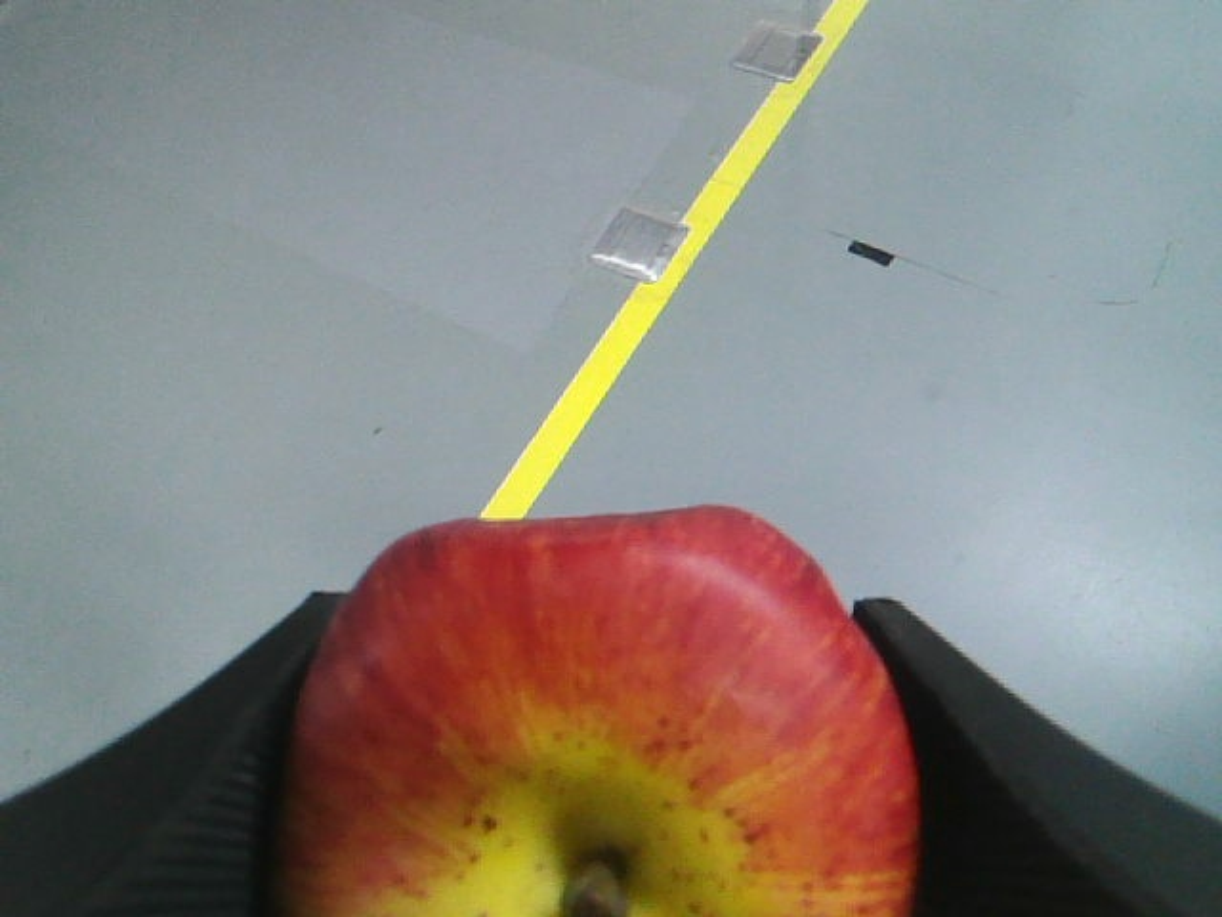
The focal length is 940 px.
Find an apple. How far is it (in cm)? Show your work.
Position in the image: (600, 715)
Opposite edges: (296, 711), (900, 711)
Span in pixels = 900 - 296 = 604 px
True span: about 6.2 cm
Distance from the camera = focal length * true span / span in pixels = 940 * 6.2 / 604 = 9.6 cm
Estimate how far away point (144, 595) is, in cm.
128.4
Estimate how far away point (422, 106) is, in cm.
168.3
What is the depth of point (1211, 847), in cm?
7.2
